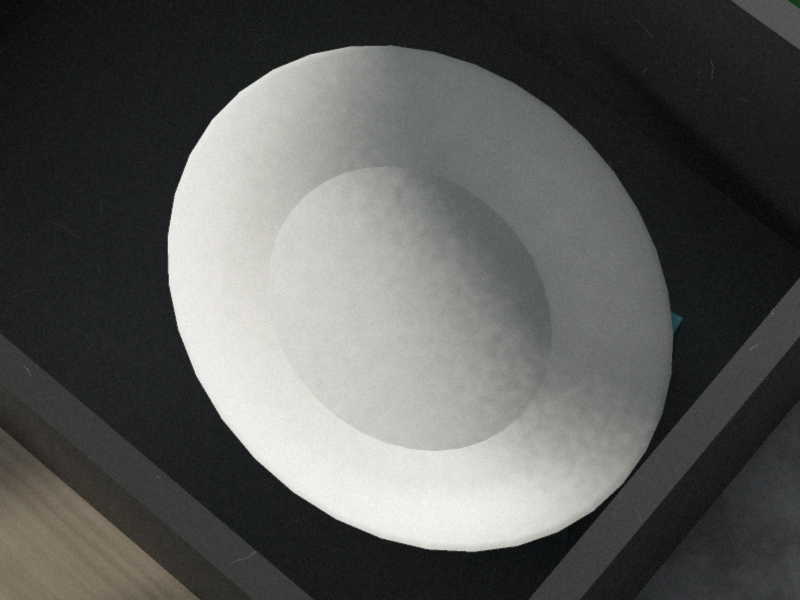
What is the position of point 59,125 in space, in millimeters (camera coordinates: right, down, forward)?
(-156, -80, 1007)

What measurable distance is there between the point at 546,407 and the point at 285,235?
12.5 centimetres

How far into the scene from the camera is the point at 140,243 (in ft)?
3.234

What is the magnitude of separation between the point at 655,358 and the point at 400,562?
0.142 m

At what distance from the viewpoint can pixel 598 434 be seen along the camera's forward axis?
2.858 ft

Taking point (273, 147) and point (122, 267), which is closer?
point (273, 147)

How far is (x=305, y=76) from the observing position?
87.8cm

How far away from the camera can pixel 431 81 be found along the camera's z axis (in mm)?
903

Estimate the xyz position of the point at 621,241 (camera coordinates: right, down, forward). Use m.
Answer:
(0.091, -0.024, 0.908)

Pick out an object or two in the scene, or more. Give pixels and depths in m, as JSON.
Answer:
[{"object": "plate", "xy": [420, 298], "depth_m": 0.877}]

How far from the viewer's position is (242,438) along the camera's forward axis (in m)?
0.803

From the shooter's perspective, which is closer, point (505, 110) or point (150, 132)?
point (505, 110)

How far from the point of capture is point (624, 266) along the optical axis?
905 millimetres

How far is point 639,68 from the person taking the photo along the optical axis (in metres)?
0.939

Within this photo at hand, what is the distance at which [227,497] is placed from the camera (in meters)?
0.945

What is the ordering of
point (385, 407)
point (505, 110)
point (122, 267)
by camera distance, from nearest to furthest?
point (385, 407)
point (505, 110)
point (122, 267)

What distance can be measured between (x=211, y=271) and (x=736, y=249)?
0.261 meters

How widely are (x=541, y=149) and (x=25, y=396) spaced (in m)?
0.249
